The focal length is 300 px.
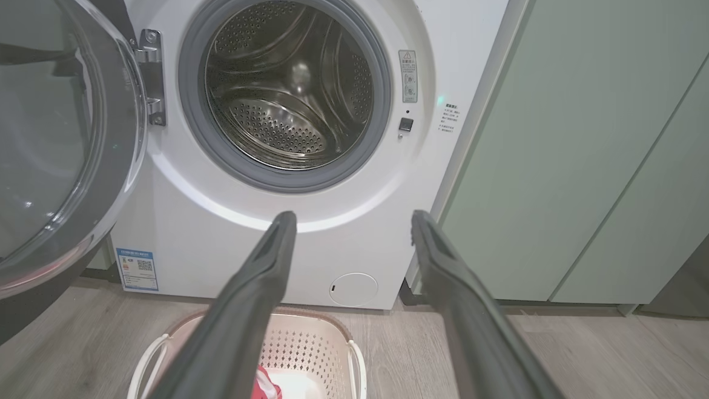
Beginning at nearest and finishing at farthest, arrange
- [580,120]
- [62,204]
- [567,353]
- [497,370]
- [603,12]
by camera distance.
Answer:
[497,370] < [62,204] < [603,12] < [580,120] < [567,353]

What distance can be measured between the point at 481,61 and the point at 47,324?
0.945 m

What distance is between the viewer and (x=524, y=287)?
2.547 ft

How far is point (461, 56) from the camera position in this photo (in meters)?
0.449

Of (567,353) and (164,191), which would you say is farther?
(567,353)

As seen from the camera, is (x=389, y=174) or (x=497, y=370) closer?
(x=497, y=370)

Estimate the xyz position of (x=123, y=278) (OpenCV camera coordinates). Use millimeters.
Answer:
(-480, 164, 628)

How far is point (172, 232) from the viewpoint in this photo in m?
0.575

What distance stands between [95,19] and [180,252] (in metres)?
0.453

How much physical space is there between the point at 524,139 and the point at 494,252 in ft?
0.913

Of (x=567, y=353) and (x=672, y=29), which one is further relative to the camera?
(x=567, y=353)

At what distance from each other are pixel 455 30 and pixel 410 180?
0.256 meters

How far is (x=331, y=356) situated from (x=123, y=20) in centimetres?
59.3

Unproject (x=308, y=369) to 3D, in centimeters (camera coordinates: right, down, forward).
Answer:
(-8.8, 32.4, 58.5)

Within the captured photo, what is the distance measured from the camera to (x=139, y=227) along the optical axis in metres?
0.564

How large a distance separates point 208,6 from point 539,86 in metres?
0.537

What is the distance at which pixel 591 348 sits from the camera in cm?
81.4

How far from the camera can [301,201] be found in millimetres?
585

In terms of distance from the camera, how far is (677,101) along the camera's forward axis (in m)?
0.539

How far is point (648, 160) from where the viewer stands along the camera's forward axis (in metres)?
0.606

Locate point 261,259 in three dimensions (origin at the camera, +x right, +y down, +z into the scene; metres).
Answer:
(-0.027, 0.017, 0.088)

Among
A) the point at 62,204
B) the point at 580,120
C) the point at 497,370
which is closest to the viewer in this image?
the point at 497,370

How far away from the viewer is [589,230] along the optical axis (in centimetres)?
69.7
